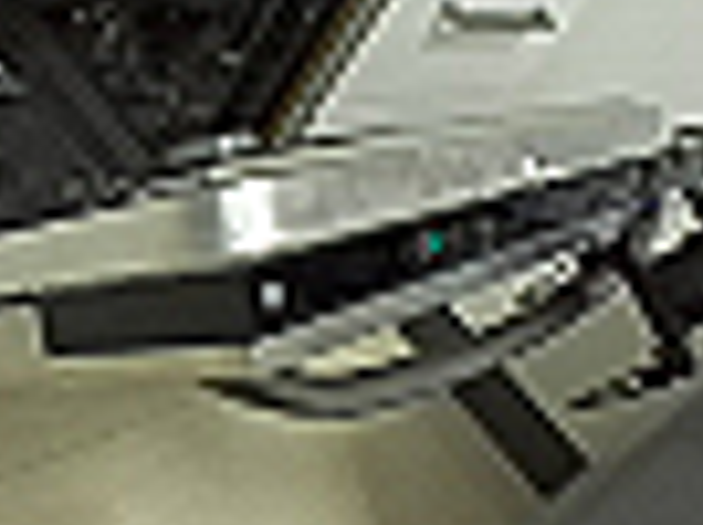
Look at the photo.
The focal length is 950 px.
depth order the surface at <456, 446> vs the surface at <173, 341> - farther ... the surface at <456, 446>
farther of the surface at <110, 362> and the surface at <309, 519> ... the surface at <309, 519>
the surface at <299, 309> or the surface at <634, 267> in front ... the surface at <299, 309>
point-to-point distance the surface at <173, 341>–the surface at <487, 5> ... 796 millimetres
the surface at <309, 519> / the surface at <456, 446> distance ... 382 millimetres
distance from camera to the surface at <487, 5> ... 1142 millimetres
